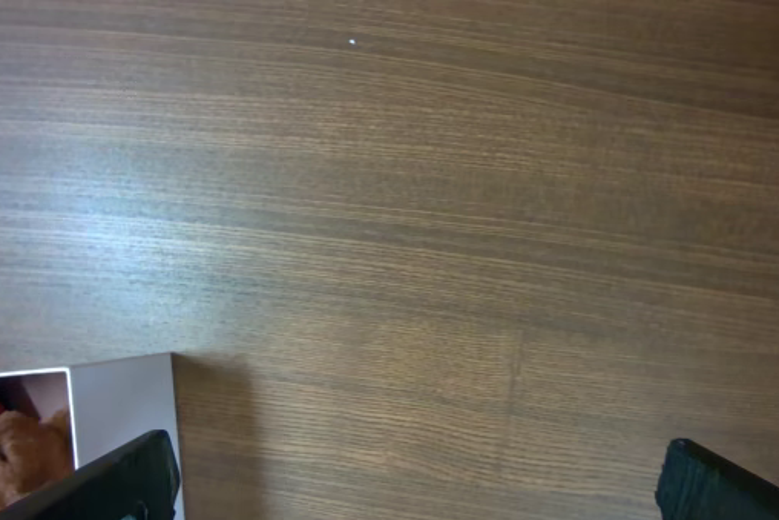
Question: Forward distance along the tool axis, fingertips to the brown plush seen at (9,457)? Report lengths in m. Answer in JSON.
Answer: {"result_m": 0.107}

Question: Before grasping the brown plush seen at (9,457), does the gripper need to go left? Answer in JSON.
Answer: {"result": true}

